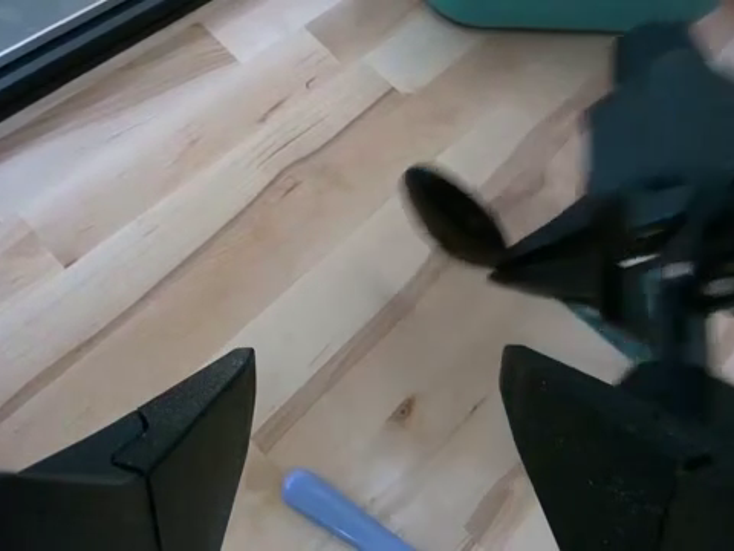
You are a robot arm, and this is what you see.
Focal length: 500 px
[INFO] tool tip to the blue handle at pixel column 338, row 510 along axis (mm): 91
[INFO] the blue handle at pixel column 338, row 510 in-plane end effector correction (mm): left: 8, down: 131
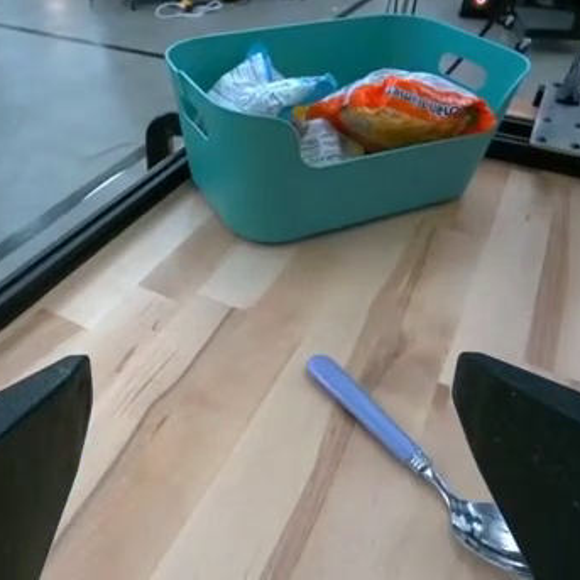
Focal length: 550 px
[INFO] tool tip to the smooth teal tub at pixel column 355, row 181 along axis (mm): 324
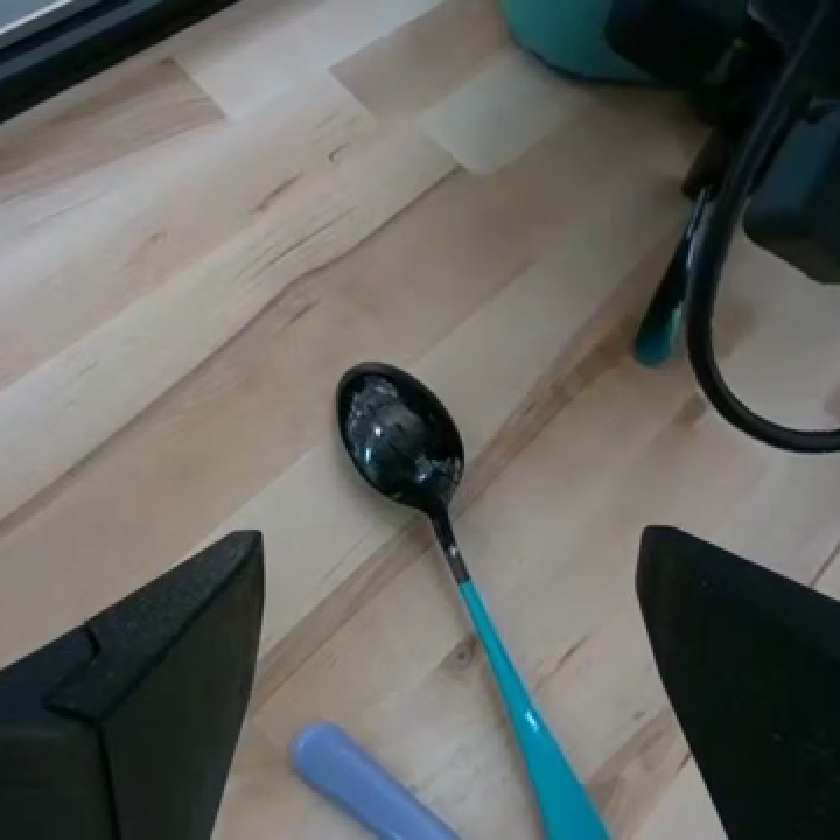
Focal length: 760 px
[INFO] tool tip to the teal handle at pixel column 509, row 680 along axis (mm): 120
